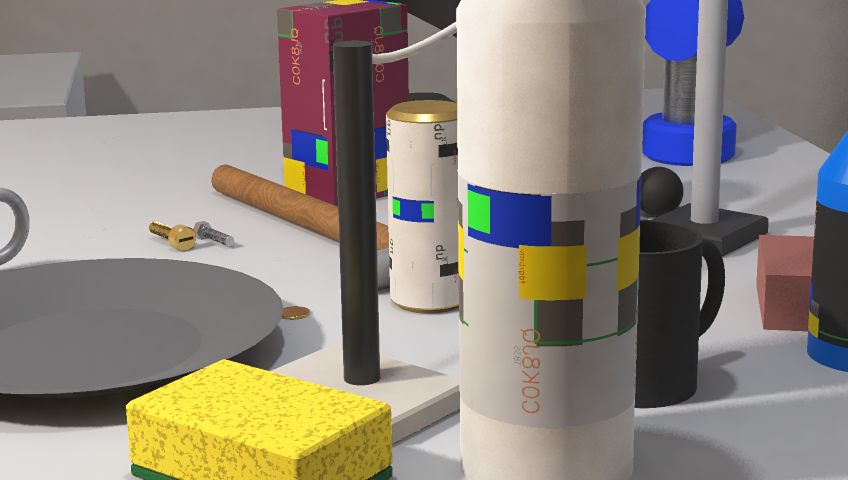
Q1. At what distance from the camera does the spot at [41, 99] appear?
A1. The camera is 293.5 cm from the spot at [41, 99].

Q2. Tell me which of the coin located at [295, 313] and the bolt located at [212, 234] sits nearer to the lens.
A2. The coin.

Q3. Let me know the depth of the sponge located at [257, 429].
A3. 71.1 cm from the camera.

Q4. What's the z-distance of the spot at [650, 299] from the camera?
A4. The spot at [650, 299] sits about 80.9 cm away.

